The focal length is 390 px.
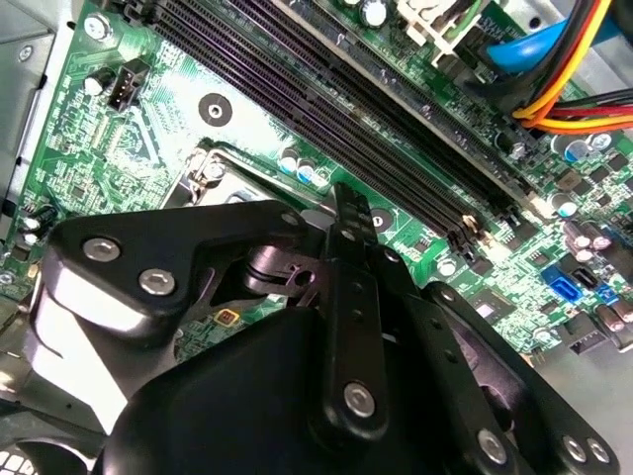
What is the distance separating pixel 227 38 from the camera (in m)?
0.121

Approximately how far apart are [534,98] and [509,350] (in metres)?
0.066

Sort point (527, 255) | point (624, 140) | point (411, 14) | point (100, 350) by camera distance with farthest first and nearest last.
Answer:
point (527, 255), point (624, 140), point (411, 14), point (100, 350)

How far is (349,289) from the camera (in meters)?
0.092

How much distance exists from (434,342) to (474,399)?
1.5 cm

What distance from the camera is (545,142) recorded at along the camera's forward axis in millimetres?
137

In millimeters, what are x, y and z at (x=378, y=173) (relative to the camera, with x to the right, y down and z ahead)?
(23, -22, 142)

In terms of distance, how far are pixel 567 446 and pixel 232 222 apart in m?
0.089

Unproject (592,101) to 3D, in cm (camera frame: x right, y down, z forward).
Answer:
(6.8, -3.3, 9.5)

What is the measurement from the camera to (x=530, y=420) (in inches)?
3.48

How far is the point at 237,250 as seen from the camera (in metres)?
0.099

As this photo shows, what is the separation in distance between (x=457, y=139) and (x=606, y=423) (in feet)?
0.504

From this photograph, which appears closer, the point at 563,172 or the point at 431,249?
the point at 563,172

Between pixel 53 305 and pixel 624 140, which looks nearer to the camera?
pixel 53 305

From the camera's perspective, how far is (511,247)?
0.164m

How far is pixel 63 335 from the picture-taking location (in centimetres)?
6.9

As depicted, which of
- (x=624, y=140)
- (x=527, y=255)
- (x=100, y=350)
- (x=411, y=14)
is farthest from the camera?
(x=527, y=255)

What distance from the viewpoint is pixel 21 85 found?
13.6 cm

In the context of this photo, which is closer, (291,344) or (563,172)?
(291,344)

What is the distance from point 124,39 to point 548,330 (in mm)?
217

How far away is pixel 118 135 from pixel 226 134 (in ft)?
0.135

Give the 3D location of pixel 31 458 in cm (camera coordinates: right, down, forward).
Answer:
(-11.4, 8.9, 15.5)

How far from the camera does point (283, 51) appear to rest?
4.99 inches
